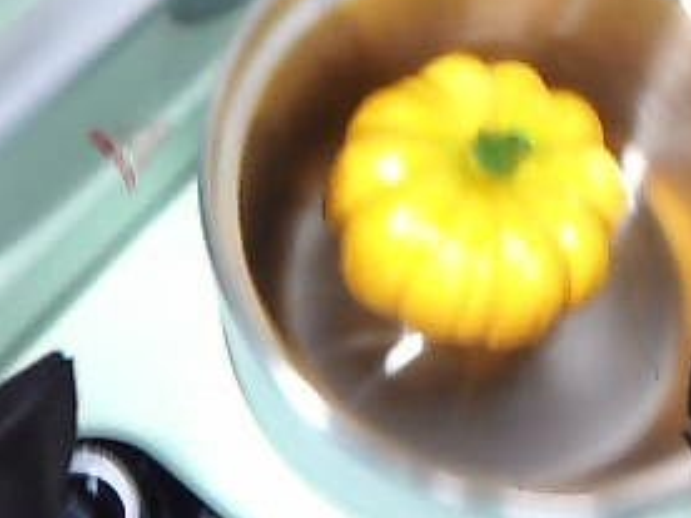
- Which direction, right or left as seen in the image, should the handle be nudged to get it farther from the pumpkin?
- left
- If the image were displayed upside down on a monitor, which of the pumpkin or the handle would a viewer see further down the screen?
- the handle
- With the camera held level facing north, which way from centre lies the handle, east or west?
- west
